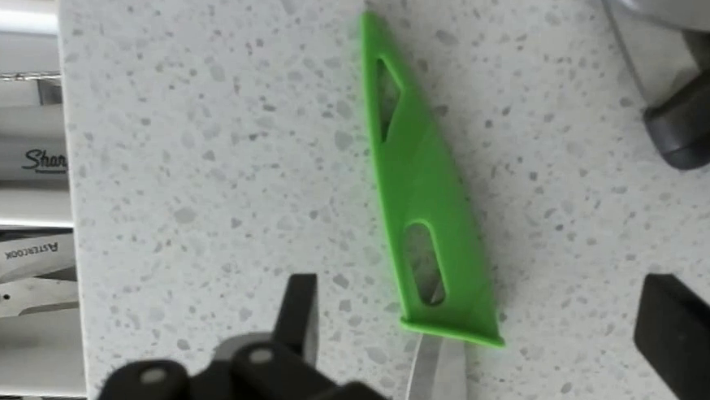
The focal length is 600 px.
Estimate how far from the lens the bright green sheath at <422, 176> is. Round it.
0.17 meters
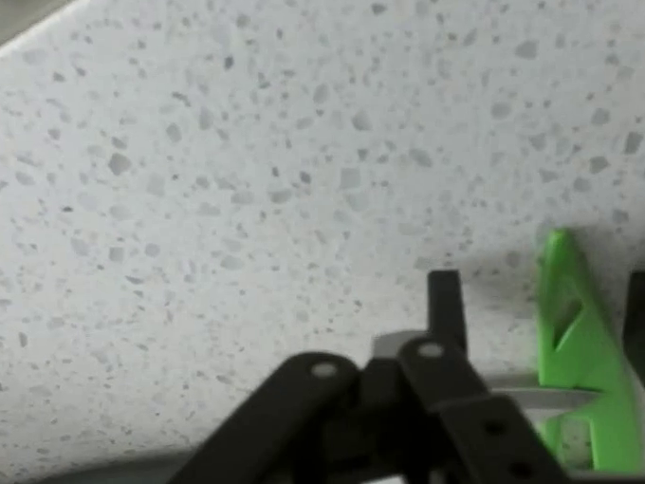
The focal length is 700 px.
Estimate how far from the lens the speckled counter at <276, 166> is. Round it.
0.16 meters
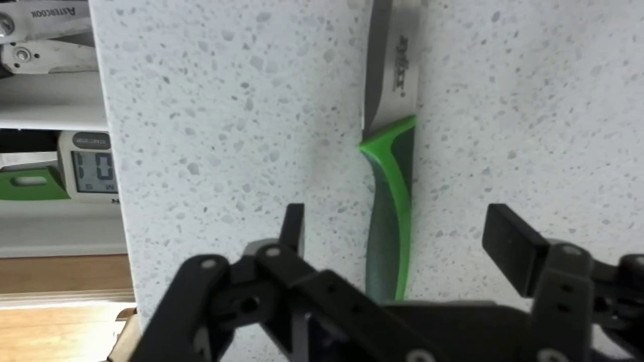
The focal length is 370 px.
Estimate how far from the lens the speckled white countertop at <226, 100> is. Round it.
0.15 meters
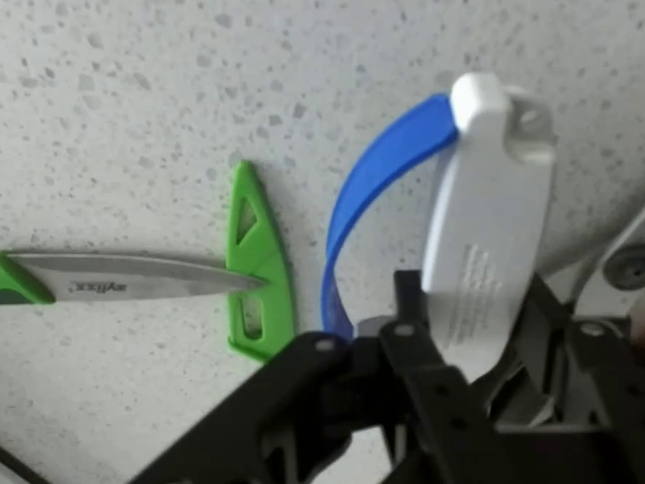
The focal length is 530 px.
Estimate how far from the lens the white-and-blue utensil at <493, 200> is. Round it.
0.13 meters
